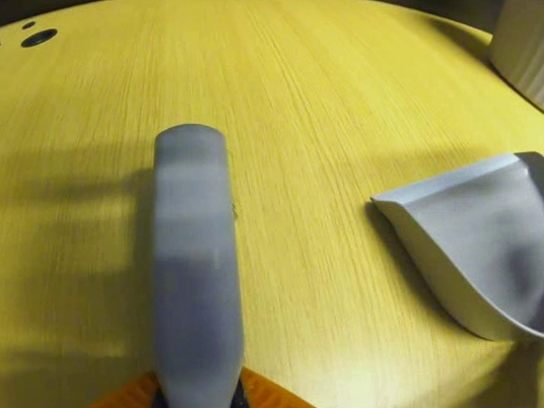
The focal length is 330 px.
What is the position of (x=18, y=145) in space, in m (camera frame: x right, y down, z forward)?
(-0.205, -0.061, 0.206)

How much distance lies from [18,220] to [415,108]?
1.177ft

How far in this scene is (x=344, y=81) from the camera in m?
0.293

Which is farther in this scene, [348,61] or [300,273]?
[348,61]

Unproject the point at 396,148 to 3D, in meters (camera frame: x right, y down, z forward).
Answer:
(0.104, -0.052, 0.252)

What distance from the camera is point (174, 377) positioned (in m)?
0.092

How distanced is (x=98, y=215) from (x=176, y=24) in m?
0.299

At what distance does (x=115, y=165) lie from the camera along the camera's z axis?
206mm

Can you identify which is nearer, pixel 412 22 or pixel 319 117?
pixel 319 117

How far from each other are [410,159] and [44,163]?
288 mm

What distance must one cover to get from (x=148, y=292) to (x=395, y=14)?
0.590 metres

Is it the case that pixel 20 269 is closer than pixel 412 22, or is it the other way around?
pixel 20 269

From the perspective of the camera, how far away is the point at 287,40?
0.328m

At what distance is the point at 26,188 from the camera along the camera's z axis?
18.5cm

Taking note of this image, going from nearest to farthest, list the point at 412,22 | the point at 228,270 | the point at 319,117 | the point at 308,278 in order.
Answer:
the point at 228,270 < the point at 308,278 < the point at 319,117 < the point at 412,22

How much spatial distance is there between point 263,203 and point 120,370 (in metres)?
0.141

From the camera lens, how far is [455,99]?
0.317 metres

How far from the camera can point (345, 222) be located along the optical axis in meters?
0.207

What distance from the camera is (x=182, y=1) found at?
1.233ft

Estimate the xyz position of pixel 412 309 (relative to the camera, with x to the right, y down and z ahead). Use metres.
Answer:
(0.091, 0.071, 0.181)

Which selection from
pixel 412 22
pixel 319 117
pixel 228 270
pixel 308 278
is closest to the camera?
pixel 228 270

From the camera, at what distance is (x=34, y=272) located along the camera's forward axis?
154 millimetres
